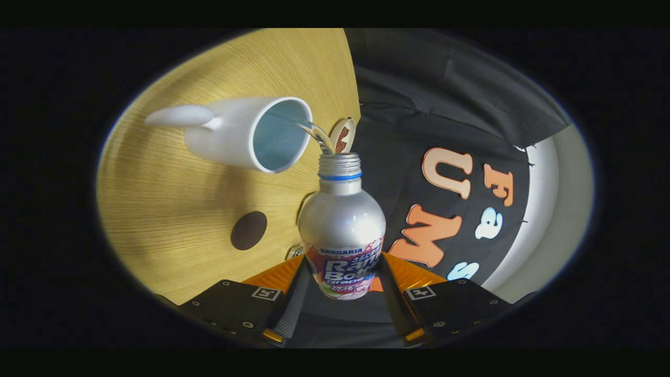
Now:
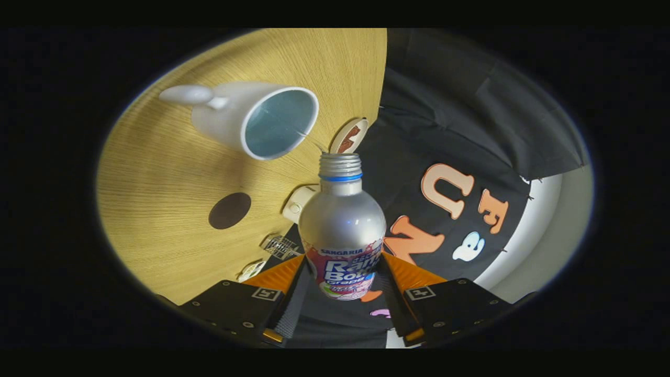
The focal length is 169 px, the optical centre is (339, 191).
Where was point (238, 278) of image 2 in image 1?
hidden
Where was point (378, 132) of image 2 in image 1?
[366, 129]
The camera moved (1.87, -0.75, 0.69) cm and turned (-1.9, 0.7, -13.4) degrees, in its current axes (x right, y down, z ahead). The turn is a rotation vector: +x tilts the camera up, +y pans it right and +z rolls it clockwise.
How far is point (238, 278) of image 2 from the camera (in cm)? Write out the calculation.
Same point in image 1: hidden, so can't triangulate
Depth by eye ≈ 45.1 cm
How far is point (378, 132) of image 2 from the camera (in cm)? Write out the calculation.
Same point in image 1: (366, 129)
Lens distortion: too large to triangulate
Depth by eye ≈ 81.0 cm
